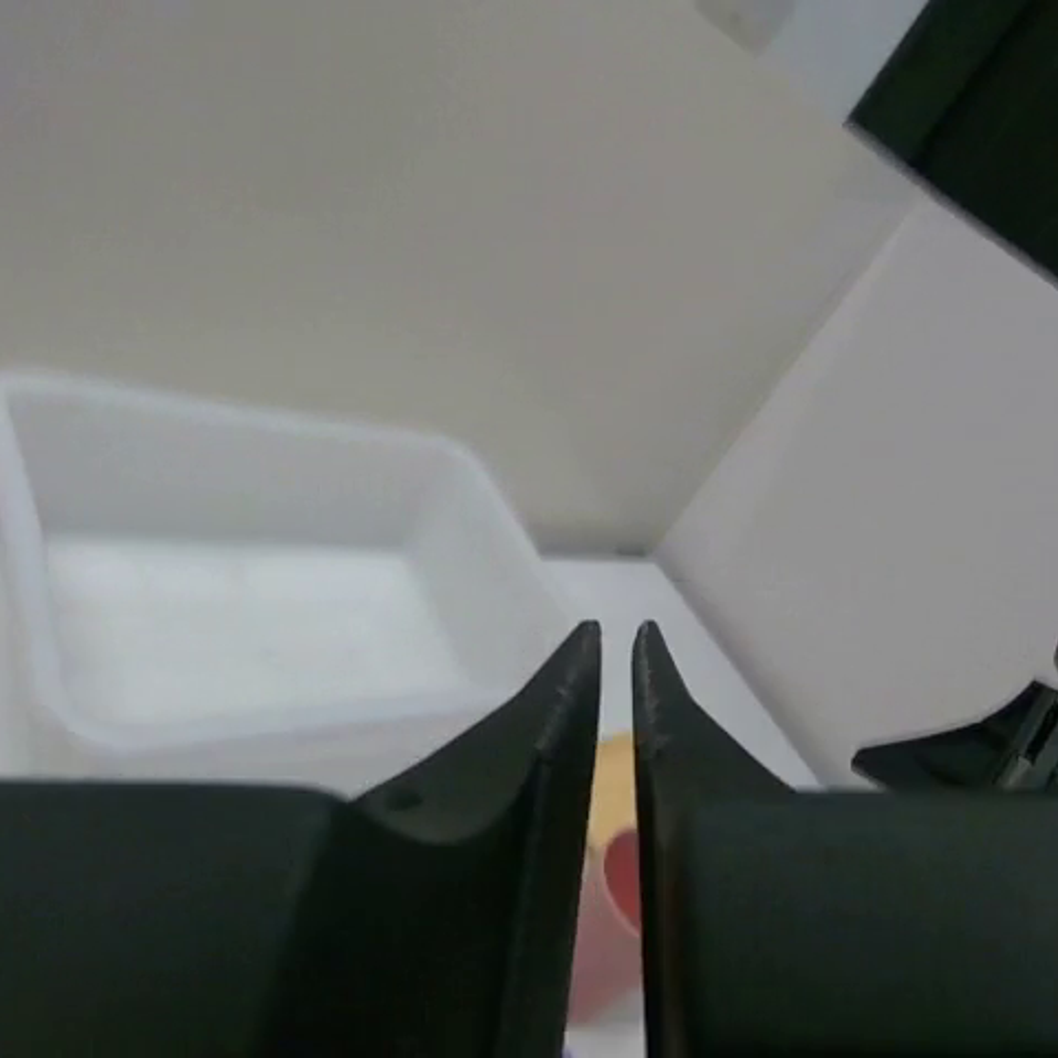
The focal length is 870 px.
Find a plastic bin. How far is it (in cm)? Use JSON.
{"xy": [278, 596], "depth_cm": 70.3}
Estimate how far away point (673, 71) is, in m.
0.663
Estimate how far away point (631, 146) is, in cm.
69.2
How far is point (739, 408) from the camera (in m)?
1.048
